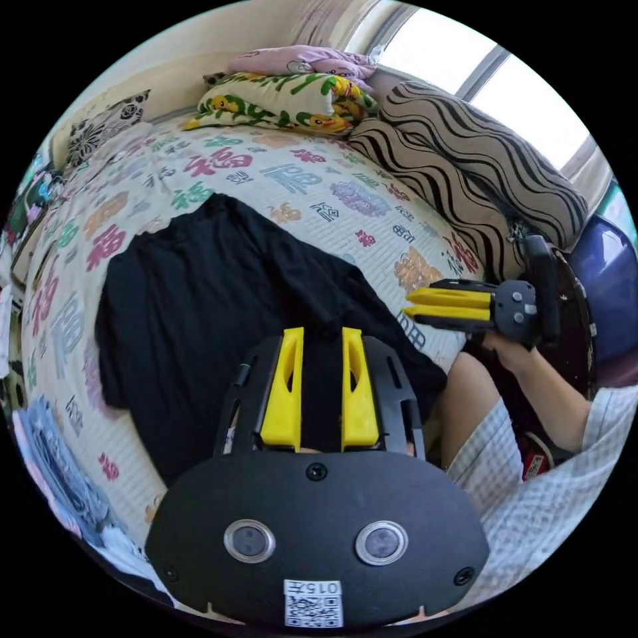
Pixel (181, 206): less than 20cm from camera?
No.
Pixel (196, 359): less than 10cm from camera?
No.
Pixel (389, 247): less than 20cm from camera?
No.
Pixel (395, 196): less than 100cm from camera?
Yes.
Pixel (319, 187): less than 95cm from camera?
Yes.
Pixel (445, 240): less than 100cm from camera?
Yes.
